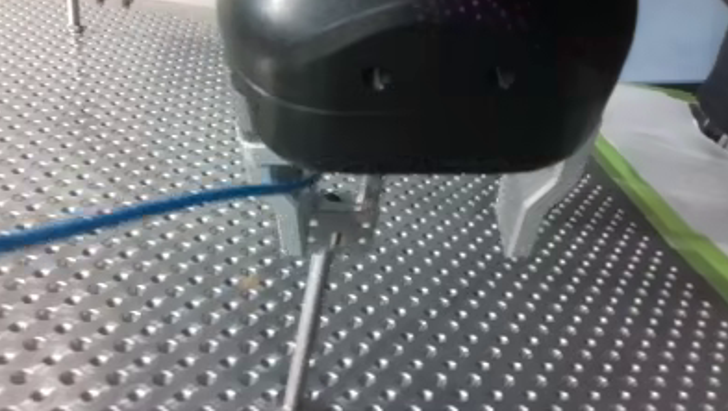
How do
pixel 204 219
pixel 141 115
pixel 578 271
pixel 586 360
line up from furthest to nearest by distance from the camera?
pixel 141 115 > pixel 578 271 > pixel 204 219 > pixel 586 360

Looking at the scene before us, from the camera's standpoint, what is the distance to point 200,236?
361 millimetres

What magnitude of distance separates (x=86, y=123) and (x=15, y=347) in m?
0.233

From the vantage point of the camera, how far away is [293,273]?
1.139 feet

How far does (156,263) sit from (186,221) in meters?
0.046

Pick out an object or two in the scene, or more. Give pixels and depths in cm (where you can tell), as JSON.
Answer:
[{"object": "clip", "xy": [336, 208], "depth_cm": 19.2}, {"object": "thin post", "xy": [302, 330], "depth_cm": 23.0}, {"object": "blue cable", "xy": [141, 211]}]

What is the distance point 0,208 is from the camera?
343 millimetres

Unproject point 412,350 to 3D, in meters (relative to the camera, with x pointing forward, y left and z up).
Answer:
(0.314, -0.027, -0.082)

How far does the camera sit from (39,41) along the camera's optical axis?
1.830 feet

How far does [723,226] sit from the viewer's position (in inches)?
20.91

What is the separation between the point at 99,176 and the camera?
0.390 metres

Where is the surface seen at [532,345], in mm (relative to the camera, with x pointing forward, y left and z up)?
(338, -102, -84)

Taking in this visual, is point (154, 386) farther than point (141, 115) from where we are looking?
No

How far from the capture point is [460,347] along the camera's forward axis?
32.4 centimetres

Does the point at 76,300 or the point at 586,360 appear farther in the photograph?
the point at 586,360

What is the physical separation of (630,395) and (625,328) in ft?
0.198

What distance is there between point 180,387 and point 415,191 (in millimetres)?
258

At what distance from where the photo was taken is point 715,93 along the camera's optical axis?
878 mm
